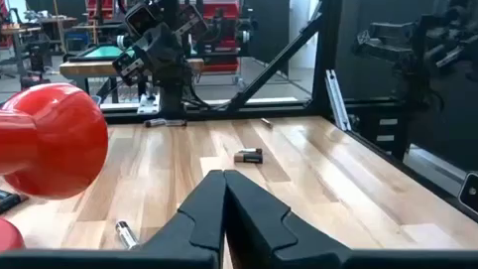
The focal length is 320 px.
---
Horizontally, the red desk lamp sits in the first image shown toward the left.
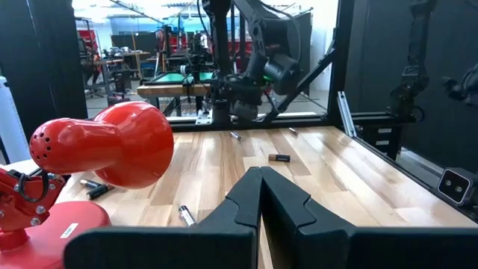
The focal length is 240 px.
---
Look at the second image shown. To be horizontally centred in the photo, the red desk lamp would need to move right.
